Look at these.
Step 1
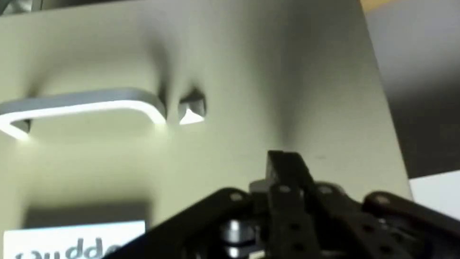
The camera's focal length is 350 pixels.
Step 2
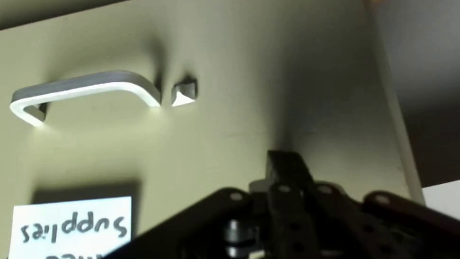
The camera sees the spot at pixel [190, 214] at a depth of 11 cm.
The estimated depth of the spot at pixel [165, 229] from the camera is 10 cm.
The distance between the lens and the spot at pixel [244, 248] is 12 cm.
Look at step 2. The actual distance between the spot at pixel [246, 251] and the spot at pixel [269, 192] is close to 2 cm.
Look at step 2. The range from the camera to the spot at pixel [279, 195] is 12 cm.
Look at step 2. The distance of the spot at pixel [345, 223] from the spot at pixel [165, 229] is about 5 cm.
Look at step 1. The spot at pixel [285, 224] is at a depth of 10 cm.
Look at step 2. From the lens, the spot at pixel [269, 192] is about 13 cm away.
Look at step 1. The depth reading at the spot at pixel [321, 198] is 12 cm.
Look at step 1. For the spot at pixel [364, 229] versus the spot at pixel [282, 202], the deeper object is the spot at pixel [282, 202].
